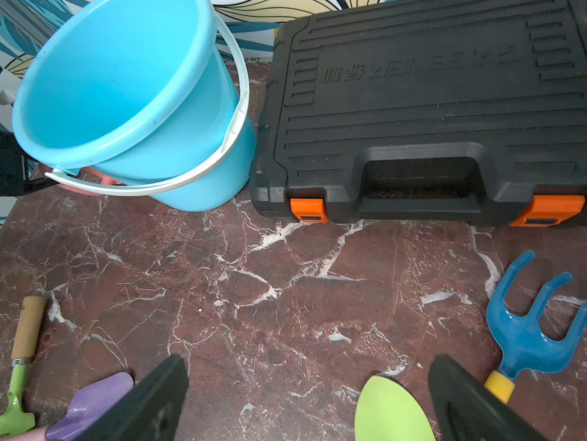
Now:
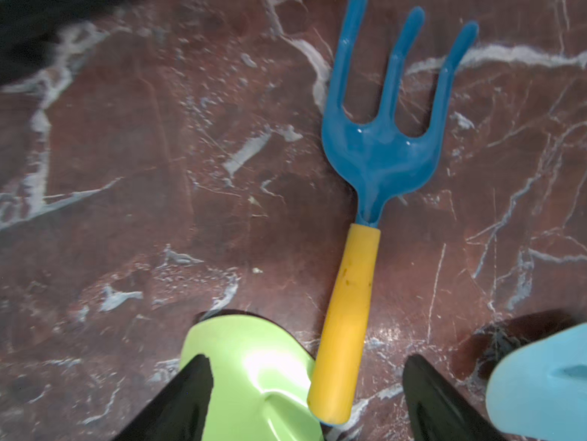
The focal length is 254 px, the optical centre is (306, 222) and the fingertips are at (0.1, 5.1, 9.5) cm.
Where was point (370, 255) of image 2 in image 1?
[504, 398]
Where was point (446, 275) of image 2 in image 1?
out of view
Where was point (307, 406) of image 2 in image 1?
out of view
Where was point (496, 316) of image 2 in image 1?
out of view
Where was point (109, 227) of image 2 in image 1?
[350, 299]
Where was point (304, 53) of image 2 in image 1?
[486, 262]
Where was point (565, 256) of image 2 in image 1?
out of view
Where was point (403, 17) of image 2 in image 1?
[557, 270]
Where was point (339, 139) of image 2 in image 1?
[496, 315]
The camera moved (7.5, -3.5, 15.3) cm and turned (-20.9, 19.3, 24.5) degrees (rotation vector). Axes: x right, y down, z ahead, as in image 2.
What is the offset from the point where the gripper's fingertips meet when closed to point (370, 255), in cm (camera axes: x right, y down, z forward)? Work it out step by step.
Match in image 1: (504, 398)
Lens distortion: small, but non-square pixels can throw off triangulation
Estimated depth: about 14.1 cm
Right of the camera = (x - centre x) * depth / focal length = (370 - 306) * 14.1 / 254 = 3.6 cm
Down from the camera = (y - centre y) * depth / focal length = (255 - 222) * 14.1 / 254 = 1.8 cm
Offset = (right, down, depth) - fingertips = (3.6, 1.8, 14.1) - (0.1, 5.1, 9.5) = (3.5, -3.3, 4.6) cm
Is that point where the fingertips would close? no
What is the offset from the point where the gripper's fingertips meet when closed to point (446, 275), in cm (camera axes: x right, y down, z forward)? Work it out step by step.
Match in image 1: out of view, so can't triangulate
Estimated depth: about 16.2 cm
Right of the camera: about 9.0 cm
Down from the camera: about 3.1 cm
Offset = (right, down, depth) - fingertips = (9.0, 3.1, 16.2) - (0.1, 5.1, 9.5) = (8.9, -2.0, 6.7) cm
Is that point where the fingertips would close? no
